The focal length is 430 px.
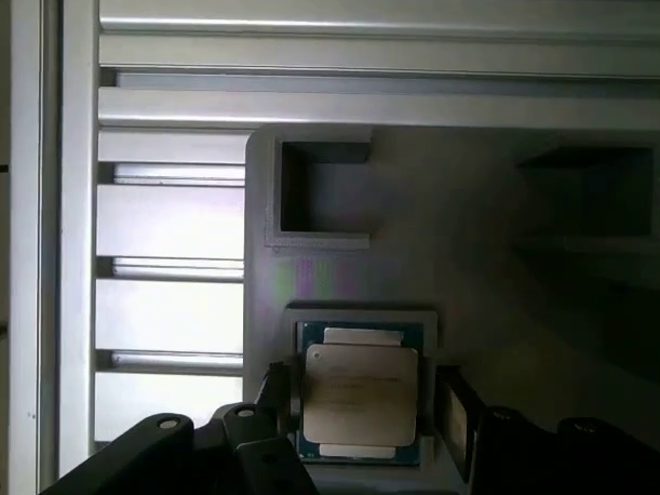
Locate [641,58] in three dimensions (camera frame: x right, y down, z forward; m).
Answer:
(0.127, -0.077, 0.172)

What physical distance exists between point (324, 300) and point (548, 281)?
90mm

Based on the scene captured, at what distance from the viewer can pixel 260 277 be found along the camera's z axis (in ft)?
0.558

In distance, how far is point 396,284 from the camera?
170 millimetres

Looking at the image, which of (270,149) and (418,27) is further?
(418,27)

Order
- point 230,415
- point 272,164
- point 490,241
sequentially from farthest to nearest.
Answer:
point 490,241 → point 272,164 → point 230,415

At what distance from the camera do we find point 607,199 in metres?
0.154

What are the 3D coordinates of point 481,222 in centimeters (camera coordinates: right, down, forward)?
(6.0, -1.0, 16.9)

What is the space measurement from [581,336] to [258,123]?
15.7 centimetres

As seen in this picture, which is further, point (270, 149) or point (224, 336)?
point (224, 336)

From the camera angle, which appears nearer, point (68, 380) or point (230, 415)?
point (230, 415)

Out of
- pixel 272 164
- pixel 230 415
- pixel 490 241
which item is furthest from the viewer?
pixel 490 241

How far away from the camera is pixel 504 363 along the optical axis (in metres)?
0.171

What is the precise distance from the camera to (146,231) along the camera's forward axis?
0.583 feet

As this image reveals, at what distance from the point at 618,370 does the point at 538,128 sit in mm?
103

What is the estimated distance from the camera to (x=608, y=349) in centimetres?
17.0

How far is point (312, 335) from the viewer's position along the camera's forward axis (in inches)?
6.35

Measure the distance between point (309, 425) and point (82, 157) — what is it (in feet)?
0.468

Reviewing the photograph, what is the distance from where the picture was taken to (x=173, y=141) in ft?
0.579

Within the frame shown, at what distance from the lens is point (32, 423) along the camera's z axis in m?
0.179

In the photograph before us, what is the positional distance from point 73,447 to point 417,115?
0.202 metres

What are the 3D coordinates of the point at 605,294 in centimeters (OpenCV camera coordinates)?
(11.0, 1.9, 16.9)

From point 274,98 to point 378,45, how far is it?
4.8 centimetres
